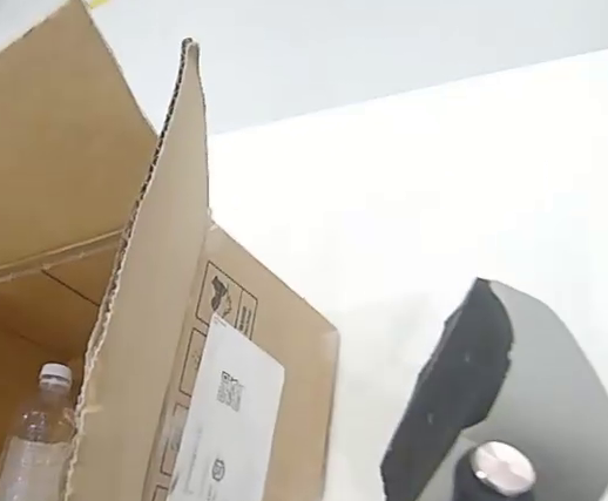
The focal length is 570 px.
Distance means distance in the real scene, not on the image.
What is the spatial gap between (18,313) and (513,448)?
1.527 feet

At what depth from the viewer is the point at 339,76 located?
156.0 cm

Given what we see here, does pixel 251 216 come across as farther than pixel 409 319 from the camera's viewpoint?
Yes

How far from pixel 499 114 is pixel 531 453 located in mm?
381

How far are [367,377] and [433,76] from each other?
113.4 cm

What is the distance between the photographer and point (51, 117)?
0.277 m

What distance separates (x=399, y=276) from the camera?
409 millimetres

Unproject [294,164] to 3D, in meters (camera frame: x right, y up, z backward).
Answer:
(-0.012, 0.078, -0.517)

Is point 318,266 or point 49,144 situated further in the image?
point 318,266

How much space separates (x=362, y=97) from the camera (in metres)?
1.461

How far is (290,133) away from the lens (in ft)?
1.767

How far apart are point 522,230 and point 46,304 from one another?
1.149ft

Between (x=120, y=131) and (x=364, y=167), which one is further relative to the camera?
(x=364, y=167)

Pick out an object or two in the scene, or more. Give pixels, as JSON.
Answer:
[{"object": "clear bottle", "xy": [19, 473]}]

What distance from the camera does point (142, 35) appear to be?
2342 millimetres

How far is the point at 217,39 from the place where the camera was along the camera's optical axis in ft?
6.576

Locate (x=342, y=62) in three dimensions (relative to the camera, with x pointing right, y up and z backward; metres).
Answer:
(0.093, 0.508, -1.585)

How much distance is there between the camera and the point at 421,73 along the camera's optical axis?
141.2 cm
